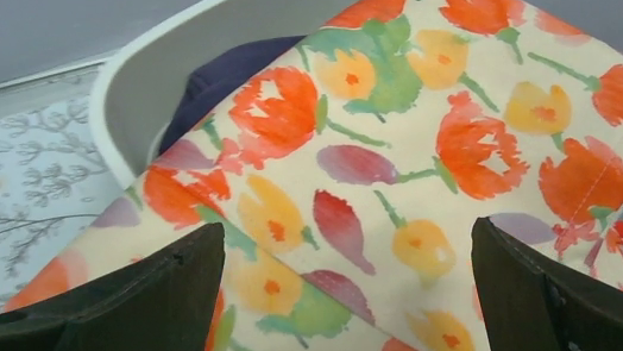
How far forward is the white tub seen at (x=289, y=0), measured from the fingertips along where the gripper points in cm? Answer: The along-axis distance from the fingertips to the white tub seen at (x=289, y=0) works out to 22 cm.
Could you estimate how far the cloth seen at (x=442, y=105) is from the camera in cm? Answer: The cloth seen at (x=442, y=105) lies at roughly 21 cm from the camera.
How far to the side of the end effector does the cloth seen at (x=442, y=105) lie in cm? Answer: The left/right gap between the gripper fingers and the cloth seen at (x=442, y=105) measures 4 cm right.
How far does the white tub seen at (x=289, y=0) sit to either side of the jaws in cm? Answer: The left-right offset of the white tub seen at (x=289, y=0) with respect to the end effector is 4 cm left.
